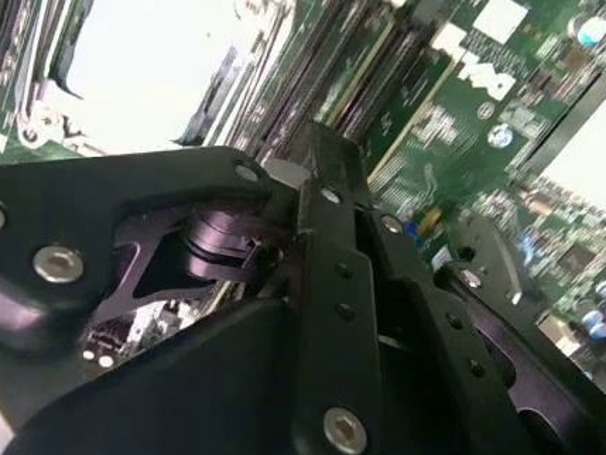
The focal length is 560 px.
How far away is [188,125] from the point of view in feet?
0.629

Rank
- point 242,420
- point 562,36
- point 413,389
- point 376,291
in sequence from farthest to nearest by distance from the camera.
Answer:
point 562,36
point 376,291
point 413,389
point 242,420

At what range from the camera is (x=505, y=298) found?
5.02 inches

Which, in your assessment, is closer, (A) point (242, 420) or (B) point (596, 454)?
(A) point (242, 420)

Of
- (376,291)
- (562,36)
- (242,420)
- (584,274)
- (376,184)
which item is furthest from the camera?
(584,274)

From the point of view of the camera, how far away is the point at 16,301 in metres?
0.066

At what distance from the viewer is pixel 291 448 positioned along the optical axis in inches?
2.48

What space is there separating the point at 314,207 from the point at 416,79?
0.071m

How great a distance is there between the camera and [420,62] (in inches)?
6.79

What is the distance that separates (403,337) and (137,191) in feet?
0.176

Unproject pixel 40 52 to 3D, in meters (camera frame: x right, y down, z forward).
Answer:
(-0.088, -0.058, 0.180)

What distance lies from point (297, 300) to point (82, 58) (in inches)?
5.21

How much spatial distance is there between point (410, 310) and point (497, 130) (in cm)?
11.6

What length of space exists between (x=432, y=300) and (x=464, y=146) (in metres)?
0.112

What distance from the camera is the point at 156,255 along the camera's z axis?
11.0 cm

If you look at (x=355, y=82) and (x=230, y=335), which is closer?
(x=230, y=335)

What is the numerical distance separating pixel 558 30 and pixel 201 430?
0.171 meters

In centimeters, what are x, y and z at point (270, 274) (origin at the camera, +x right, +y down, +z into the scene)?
(-0.7, 1.0, 12.0)

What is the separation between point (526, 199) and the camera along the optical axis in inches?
8.40

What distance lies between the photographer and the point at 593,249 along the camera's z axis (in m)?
0.227

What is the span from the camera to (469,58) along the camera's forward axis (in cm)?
18.4

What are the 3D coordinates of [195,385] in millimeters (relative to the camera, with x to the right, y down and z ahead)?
(-13, 20, 71)

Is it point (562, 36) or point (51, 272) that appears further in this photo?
point (562, 36)
